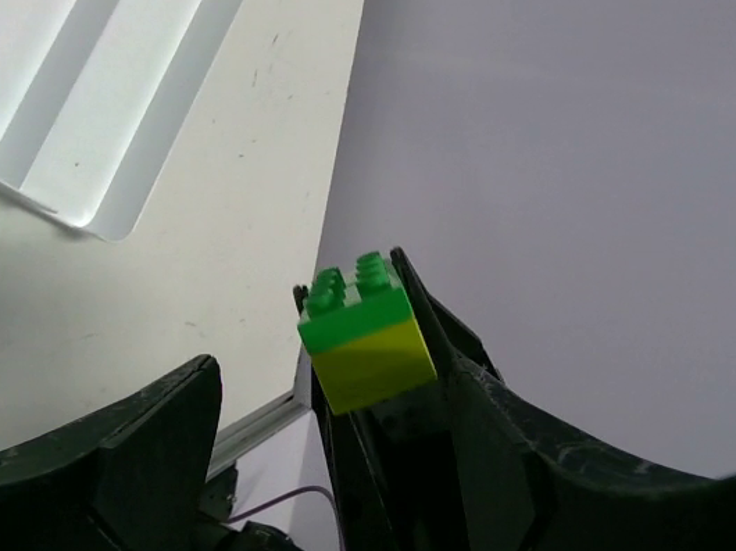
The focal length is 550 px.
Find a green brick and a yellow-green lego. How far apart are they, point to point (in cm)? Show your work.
Green brick: pixel (345, 308), depth ≈ 14.7 cm
Yellow-green lego: pixel (360, 333), depth ≈ 14.9 cm
Offset in the image plane ≈ 0.8 cm
Depth offset = 14.9 − 14.7 = 0.2 cm
Distance = √(offset in the image plane² + depth offset²) = √(0.8² + 0.2²) = 0.8 cm
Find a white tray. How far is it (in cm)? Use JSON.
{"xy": [61, 77], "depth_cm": 30.4}
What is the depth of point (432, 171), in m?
0.684
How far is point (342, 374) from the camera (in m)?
0.153
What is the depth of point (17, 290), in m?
0.335
